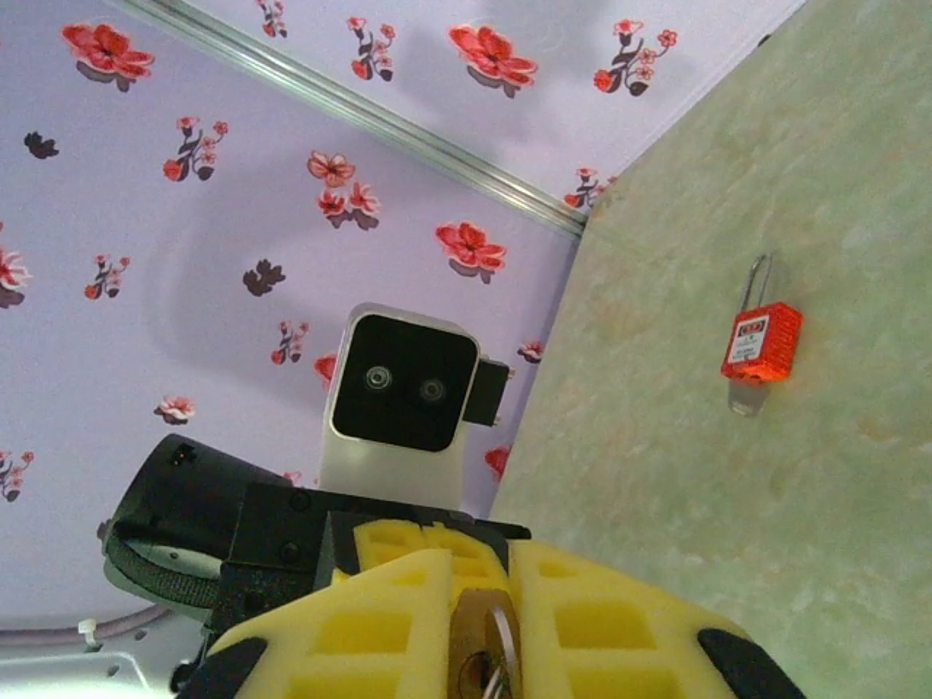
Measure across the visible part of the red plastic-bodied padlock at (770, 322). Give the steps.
Actual size ≈ 4.0 cm
Opposite edges: (738, 313), (800, 331)
Size in the image = √((800 - 738)² + (331 - 313)²) = 65 px
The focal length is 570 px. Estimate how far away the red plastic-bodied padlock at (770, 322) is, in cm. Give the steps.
Depth = focal length × actual size / size in the image = 570 × 4.0 / 65 = 35.1 cm
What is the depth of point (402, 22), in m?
0.711
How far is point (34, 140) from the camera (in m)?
0.748
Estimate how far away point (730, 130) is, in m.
0.551
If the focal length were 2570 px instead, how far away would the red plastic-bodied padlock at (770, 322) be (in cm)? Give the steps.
Depth = focal length × actual size / size in the image = 2570 × 4.0 / 65 = 158.2 cm
